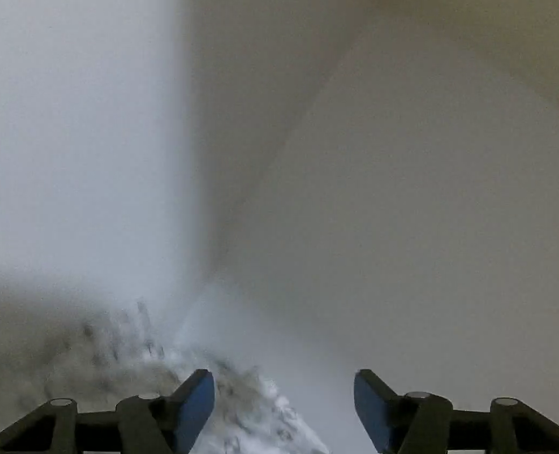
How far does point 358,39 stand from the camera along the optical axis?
0.727ft

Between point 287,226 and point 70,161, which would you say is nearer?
point 70,161

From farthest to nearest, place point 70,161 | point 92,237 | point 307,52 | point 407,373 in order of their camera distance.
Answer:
point 407,373, point 307,52, point 92,237, point 70,161

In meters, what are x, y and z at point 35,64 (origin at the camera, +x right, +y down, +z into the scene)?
(-0.067, -0.048, 0.091)

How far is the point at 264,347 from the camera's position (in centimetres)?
25.2

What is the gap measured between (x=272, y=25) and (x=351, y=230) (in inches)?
4.87

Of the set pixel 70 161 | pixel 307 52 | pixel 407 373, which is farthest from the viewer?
pixel 407 373

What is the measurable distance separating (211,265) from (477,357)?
0.579ft

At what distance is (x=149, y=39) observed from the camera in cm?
12.0

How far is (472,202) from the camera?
0.694 ft

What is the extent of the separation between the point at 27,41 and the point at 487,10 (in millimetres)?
222

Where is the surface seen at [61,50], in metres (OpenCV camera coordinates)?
(-0.062, -0.053, 0.096)

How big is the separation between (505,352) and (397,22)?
21.1 cm

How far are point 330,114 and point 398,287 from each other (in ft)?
0.357

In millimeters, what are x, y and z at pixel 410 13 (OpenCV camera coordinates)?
(76, -131, 209)

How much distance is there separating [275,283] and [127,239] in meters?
0.106

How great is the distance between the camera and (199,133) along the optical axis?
174 millimetres

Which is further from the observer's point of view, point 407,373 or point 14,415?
point 407,373

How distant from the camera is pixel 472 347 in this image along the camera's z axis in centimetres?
21.8

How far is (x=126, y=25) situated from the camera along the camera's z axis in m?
0.109

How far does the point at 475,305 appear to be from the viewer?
8.48 inches

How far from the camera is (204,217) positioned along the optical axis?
21.5 centimetres
